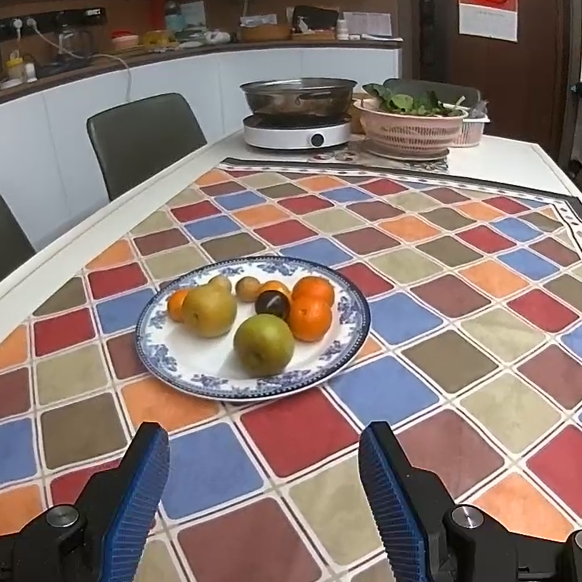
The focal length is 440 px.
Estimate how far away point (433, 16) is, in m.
1.852
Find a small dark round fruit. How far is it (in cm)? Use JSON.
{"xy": [271, 303], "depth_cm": 37.3}
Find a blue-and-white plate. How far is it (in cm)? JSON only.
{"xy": [203, 368], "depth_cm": 36.8}
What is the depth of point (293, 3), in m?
1.899
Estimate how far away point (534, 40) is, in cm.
170.3
